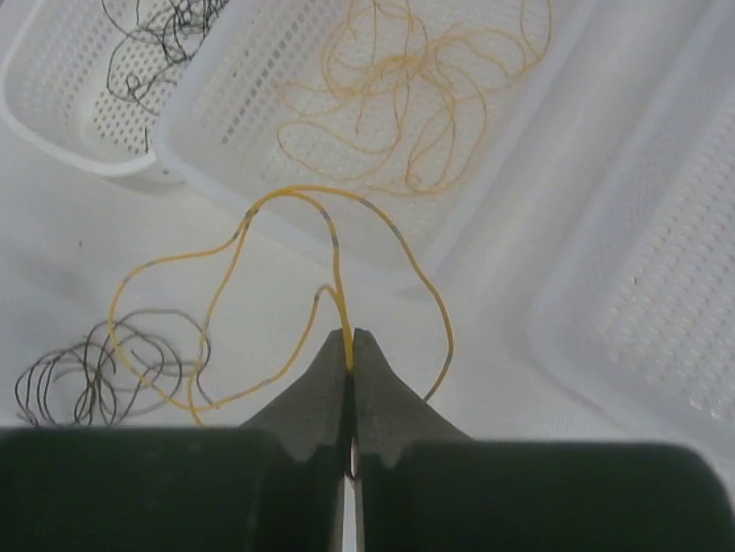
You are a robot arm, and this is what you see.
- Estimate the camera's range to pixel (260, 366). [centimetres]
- About 45.7 cm
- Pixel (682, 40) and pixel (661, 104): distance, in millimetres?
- About 155 mm
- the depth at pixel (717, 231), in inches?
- About 15.7 in
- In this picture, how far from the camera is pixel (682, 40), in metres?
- About 0.441 m
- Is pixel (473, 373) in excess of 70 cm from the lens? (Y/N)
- N
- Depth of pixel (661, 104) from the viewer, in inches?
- About 13.3 in
